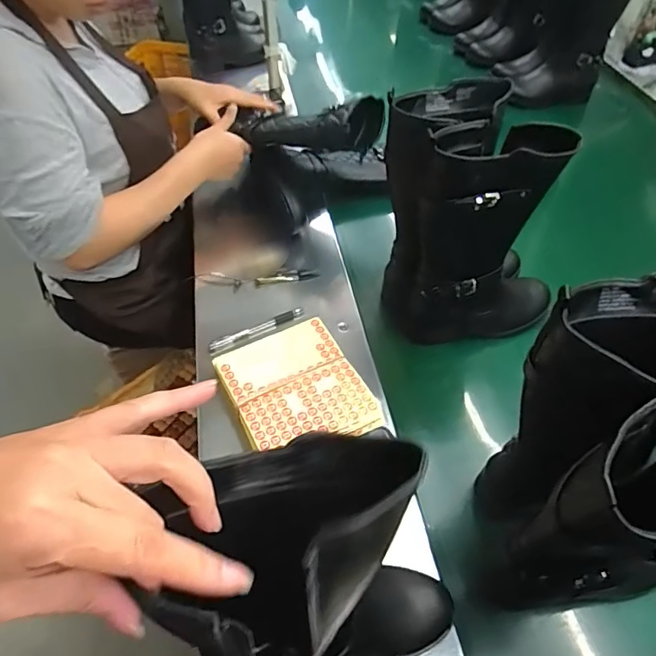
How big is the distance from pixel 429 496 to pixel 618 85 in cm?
125.2

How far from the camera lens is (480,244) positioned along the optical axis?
622 mm

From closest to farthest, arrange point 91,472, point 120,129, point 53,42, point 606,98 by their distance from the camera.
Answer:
point 91,472, point 53,42, point 120,129, point 606,98

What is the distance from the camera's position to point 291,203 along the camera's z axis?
2.698ft

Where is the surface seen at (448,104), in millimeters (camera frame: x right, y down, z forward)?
(152, -280, 628)

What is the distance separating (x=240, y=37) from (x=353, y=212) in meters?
0.63

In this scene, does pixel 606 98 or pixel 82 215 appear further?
pixel 606 98

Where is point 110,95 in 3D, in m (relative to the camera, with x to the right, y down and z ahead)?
(-0.322, -0.343, 0.739)

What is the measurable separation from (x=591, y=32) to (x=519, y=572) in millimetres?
1202

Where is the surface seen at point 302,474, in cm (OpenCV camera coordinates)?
(-1.5, 8.5, 29.1)

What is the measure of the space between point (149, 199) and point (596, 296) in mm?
642

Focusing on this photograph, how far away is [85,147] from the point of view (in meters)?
0.72

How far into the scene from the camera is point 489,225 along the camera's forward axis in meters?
0.60

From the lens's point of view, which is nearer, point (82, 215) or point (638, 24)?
point (82, 215)

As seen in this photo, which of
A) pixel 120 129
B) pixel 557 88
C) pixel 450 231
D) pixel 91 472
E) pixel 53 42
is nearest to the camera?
pixel 91 472

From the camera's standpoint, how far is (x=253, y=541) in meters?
0.38

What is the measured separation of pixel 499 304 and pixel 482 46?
3.375ft

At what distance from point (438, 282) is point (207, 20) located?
0.98 m

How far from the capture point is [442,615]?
0.47 m

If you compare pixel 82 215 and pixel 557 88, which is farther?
pixel 557 88

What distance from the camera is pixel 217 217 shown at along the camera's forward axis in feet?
3.37

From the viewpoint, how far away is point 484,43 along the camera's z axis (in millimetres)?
1389

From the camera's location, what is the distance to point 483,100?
64.0cm
